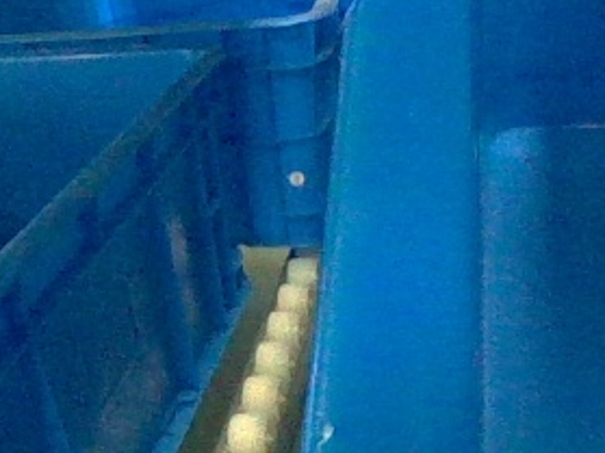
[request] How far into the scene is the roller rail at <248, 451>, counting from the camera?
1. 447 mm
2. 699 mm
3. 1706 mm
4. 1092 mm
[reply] 1. 447 mm
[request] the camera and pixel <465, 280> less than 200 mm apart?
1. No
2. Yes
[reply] 2. Yes
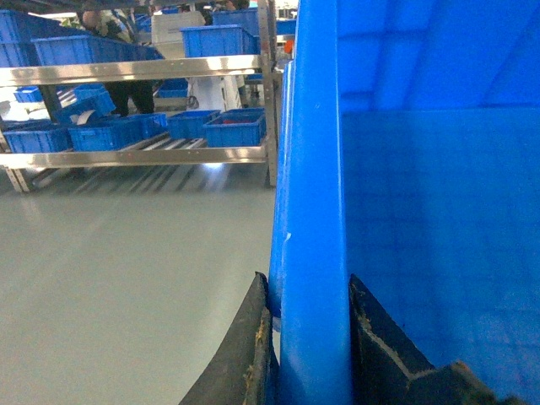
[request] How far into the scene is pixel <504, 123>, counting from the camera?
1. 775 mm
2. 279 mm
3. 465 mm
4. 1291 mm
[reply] 2. 279 mm
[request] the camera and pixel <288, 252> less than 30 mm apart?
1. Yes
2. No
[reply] 2. No
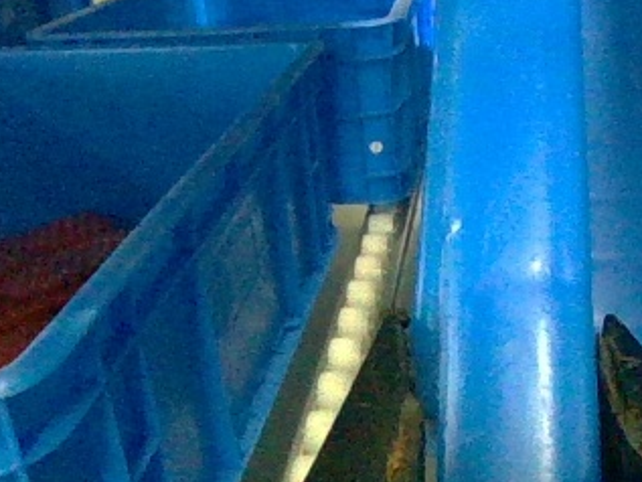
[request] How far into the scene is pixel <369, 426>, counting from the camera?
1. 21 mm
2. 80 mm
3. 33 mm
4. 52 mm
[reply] 2. 80 mm
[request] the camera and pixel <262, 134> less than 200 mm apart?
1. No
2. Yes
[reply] 1. No
